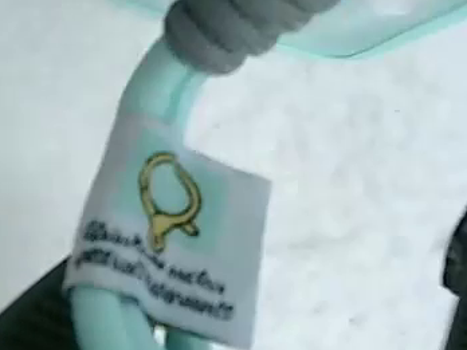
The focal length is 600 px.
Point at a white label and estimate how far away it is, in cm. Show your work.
Location: (168, 236)
Opposite edges: (154, 318), (207, 157)
Apparent size = sqrt((207 - 154)^2 + (318 - 157)^2) = 169 px
Physical size ≈ 2.9 cm
Distance from the camera = focal length * physical size / apparent size = 600 * 2.9 / 169 = 10.3 cm
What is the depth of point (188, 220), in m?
0.105
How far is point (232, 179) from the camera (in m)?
0.112
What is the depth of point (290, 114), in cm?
30.3
